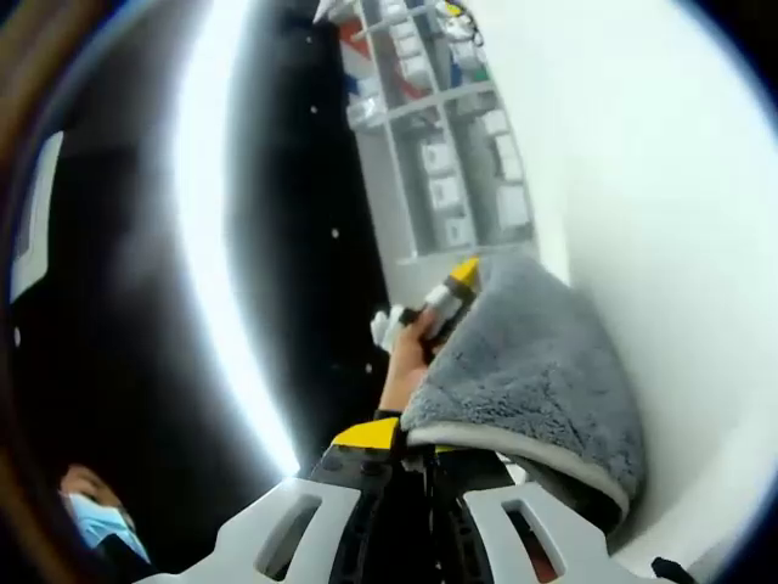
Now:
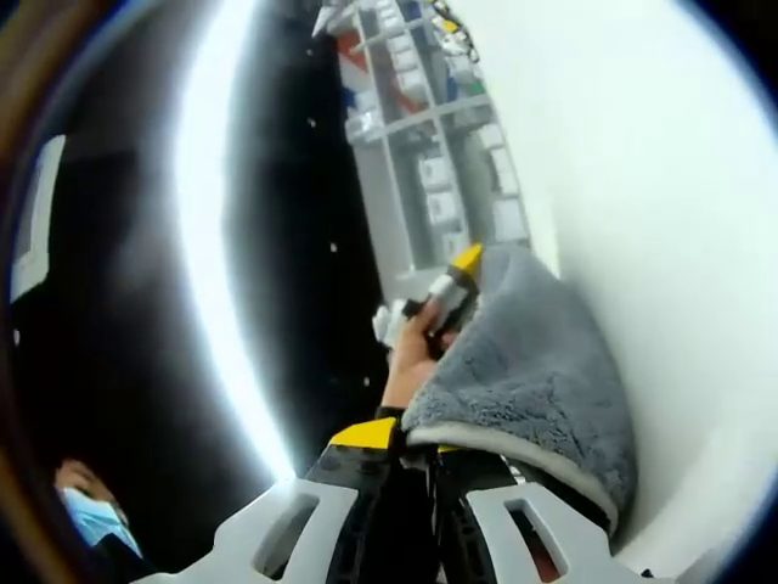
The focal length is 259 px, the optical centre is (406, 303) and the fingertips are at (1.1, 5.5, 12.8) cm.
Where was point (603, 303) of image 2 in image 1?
[606, 289]
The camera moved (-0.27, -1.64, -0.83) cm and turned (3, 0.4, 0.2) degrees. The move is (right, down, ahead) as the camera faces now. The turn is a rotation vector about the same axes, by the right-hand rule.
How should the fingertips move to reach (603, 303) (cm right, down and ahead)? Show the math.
Same point in image 1: (606, 289)
Lens distortion: too large to triangulate
Estimated depth ~ 15.0 cm
Right of the camera ~ 14.4 cm
Down from the camera ~ 0.0 cm
Offset = (right, down, depth) - fingertips = (14.4, 0.0, 15.0) - (1.1, 5.5, 12.8) = (13.3, -5.5, 2.2) cm
Between the fingers? no
